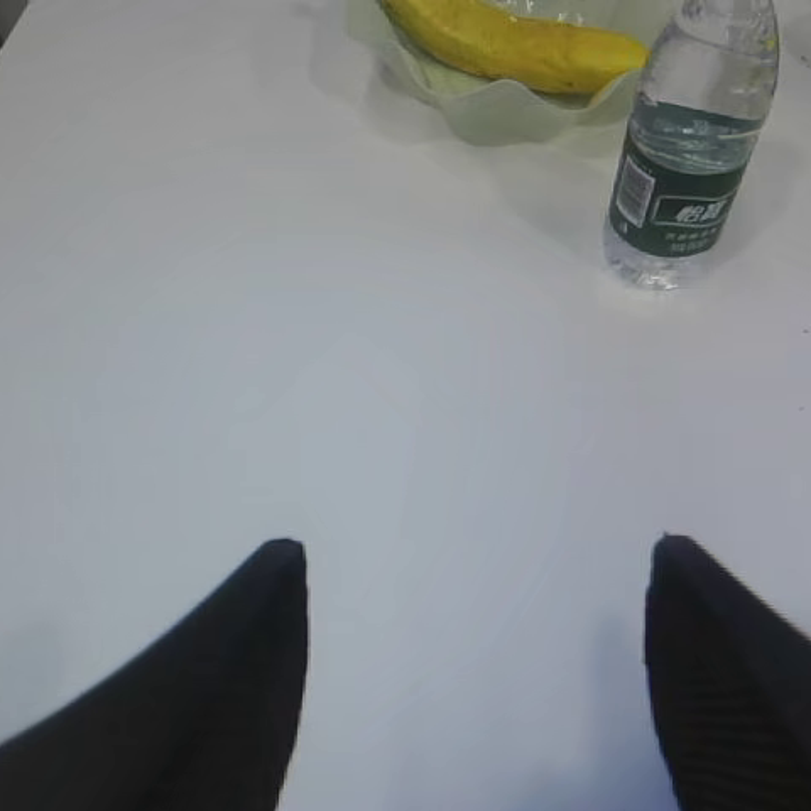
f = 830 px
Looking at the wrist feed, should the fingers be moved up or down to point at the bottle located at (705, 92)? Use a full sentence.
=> For the fingers to point right at the bottle located at (705, 92), the wrist-cam view says move up.
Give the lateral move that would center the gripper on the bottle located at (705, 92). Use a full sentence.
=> Measured sideways from the fingers, the position of the bottle located at (705, 92) is 3.9 inches to the right.
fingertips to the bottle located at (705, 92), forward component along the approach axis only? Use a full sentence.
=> Only counting the approach direction, the bottle located at (705, 92) is forward of the fingertip plane by 11.0 inches.
